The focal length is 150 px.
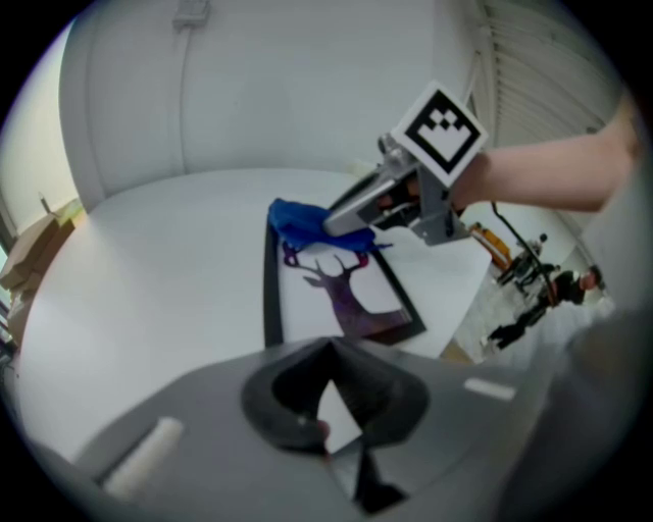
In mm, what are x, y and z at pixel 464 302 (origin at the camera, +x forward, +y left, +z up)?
(193, -216, -66)

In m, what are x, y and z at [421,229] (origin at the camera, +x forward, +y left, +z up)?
(0.162, -0.109, 0.036)

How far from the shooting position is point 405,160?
4.55 inches

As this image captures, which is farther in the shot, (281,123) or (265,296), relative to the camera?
(281,123)

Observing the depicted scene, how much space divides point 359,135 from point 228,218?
633mm

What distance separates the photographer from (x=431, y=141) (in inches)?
3.37

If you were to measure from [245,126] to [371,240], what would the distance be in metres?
0.502

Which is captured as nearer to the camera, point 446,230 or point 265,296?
point 265,296

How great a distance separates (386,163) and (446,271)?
21.1 centimetres

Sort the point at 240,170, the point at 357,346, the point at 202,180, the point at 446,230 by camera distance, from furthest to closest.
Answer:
1. the point at 240,170
2. the point at 202,180
3. the point at 446,230
4. the point at 357,346

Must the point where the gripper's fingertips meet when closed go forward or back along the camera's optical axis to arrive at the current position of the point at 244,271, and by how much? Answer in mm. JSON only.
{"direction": "forward", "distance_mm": 38}

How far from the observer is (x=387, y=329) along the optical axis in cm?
13.7

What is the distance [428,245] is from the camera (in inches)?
6.73

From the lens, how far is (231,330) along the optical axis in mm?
106

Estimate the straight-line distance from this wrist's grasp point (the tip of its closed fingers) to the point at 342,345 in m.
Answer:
0.015

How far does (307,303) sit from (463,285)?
0.902 feet

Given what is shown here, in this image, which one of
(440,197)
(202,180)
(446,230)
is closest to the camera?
(440,197)

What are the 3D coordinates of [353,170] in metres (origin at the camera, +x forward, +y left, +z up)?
(0.579, -0.103, 0.374)

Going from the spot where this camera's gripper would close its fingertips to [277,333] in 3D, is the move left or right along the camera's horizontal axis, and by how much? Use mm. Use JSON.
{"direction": "left", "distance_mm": 49}

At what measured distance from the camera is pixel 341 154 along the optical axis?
55.2 centimetres

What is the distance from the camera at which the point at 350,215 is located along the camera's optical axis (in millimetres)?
159

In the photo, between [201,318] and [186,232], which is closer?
[201,318]

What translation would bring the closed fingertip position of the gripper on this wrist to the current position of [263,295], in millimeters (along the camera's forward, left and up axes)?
(22, 67, 22)

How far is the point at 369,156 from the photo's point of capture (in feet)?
2.027

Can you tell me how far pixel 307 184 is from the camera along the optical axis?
1.225 feet

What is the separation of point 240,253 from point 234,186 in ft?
0.741
